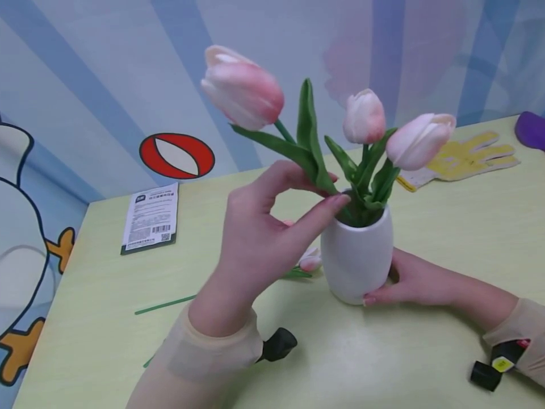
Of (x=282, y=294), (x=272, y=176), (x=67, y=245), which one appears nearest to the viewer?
(x=272, y=176)

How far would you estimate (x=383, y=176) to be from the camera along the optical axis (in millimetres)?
247

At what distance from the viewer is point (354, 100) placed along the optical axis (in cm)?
21.8

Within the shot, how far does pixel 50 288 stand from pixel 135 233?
0.170m

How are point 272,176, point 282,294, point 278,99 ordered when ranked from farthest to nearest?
point 282,294 > point 272,176 > point 278,99

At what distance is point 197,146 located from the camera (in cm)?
58.9

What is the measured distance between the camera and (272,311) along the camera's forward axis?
0.459 metres

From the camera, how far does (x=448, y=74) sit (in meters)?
0.507

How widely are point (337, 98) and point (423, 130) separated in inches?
14.72

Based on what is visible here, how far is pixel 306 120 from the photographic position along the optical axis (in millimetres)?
195

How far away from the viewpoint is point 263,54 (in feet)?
1.506

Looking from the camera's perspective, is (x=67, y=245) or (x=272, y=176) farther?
(x=67, y=245)

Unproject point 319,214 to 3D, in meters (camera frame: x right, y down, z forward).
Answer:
(0.038, 0.009, 0.236)

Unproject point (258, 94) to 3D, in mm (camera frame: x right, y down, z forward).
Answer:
(-7, -60, 146)

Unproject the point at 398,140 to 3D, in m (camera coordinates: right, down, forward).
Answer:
(0.086, -0.049, 0.195)

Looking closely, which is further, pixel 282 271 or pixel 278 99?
pixel 282 271

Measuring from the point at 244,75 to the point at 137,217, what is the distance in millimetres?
563

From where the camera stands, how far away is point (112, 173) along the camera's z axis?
2.074 feet

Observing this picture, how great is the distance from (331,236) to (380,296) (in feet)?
0.461

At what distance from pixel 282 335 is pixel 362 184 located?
0.194 meters

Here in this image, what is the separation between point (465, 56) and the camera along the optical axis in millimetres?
492

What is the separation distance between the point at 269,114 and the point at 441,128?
0.113 metres
